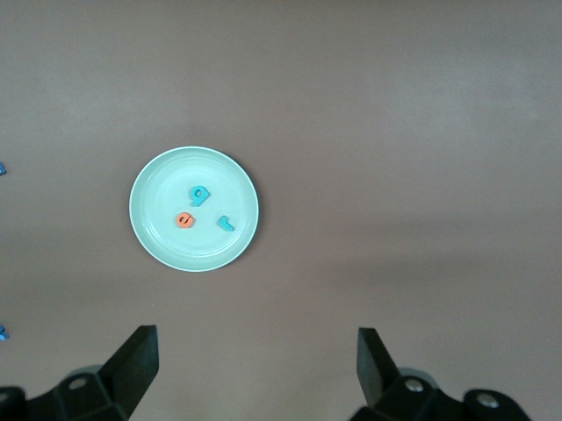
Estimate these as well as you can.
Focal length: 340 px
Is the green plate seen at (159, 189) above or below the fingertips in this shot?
above
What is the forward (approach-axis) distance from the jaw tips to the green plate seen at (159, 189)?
38cm
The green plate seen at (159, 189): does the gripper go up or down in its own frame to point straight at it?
up
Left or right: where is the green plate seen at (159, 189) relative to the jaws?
left
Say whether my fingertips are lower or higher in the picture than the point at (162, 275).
lower
